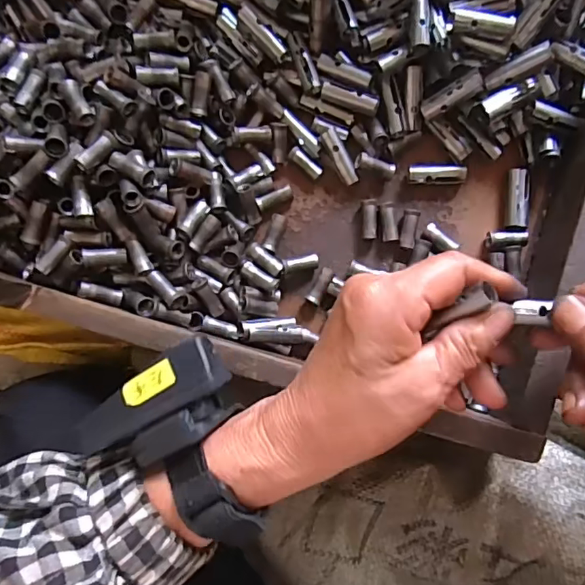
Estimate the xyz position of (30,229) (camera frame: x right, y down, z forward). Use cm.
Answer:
(-15.1, -3.5, 30.5)

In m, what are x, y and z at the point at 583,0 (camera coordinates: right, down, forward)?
(0.164, -0.163, 0.290)

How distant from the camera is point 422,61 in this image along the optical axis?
318 mm

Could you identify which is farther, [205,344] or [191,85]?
[191,85]

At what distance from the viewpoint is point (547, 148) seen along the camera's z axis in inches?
12.32

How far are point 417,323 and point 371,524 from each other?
179 mm

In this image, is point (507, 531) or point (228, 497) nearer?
point (228, 497)

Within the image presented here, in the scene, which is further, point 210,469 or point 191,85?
point 191,85

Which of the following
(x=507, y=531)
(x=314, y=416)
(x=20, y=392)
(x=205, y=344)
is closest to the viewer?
(x=314, y=416)

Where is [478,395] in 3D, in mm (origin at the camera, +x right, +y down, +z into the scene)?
(92, 51, 246)

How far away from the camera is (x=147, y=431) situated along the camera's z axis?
232 millimetres

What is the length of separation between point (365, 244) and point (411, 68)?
0.11m

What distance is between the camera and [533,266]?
32.5 centimetres

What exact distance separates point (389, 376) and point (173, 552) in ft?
0.42

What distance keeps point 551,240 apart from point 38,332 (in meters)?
0.35

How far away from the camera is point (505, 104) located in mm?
304

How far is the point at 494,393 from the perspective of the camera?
0.24 m

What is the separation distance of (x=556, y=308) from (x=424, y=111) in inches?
6.26

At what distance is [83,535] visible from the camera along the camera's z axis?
0.23 metres

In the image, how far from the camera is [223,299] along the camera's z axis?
1.075 ft

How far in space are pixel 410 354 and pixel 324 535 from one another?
16.8 cm

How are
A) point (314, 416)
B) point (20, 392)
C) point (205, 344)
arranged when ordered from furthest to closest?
point (20, 392) → point (205, 344) → point (314, 416)

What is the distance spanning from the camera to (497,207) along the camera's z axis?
0.33 metres
